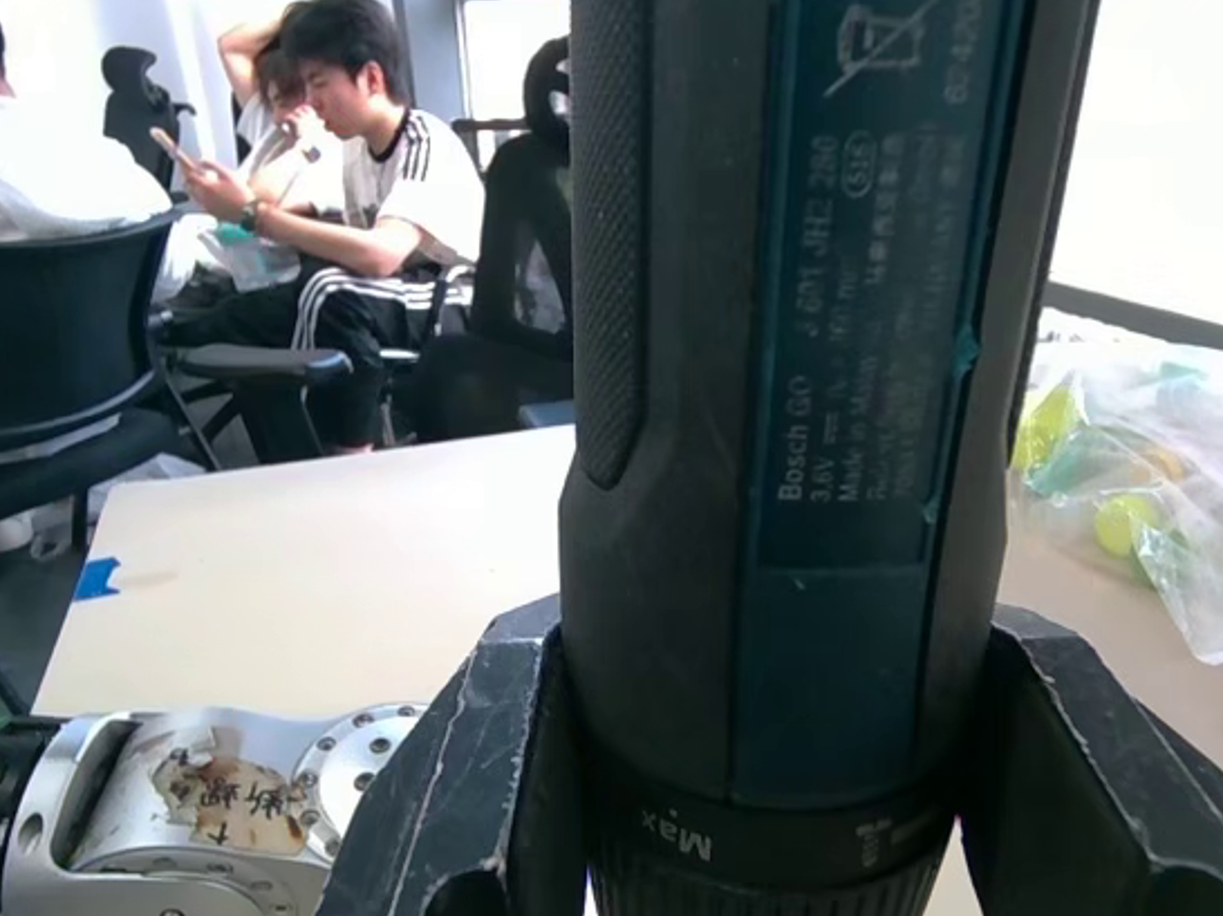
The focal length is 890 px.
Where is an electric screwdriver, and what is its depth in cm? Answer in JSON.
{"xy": [820, 171], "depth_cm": 5.4}
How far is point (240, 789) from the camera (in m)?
0.23
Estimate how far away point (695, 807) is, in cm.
7.1
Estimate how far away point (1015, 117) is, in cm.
5.5
